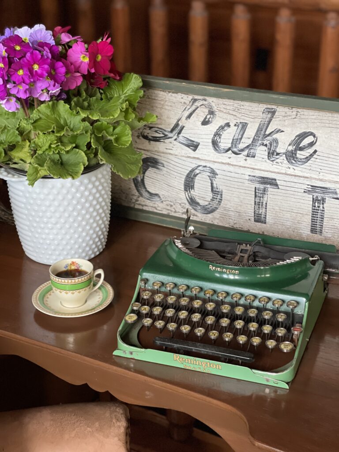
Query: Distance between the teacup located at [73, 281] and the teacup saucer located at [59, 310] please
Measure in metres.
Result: 0.06 m
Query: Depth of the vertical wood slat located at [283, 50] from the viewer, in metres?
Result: 2.20 m
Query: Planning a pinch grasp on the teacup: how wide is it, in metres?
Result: 0.07 m
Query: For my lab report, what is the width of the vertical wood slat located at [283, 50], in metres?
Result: 0.04 m
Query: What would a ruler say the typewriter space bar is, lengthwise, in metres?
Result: 0.14 m
